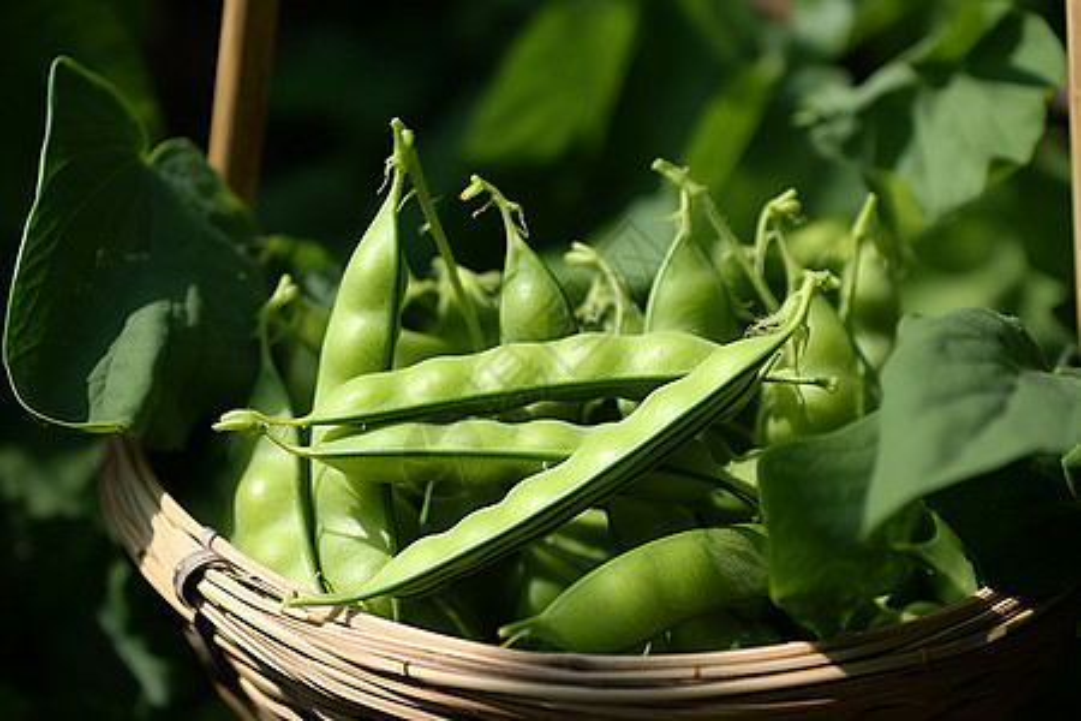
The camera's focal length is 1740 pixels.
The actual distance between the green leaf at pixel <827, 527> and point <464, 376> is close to 0.093 m.
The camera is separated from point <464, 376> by 0.381 m.
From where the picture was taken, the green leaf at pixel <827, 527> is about 0.326 m away.
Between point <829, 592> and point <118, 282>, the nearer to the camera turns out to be point <829, 592>.
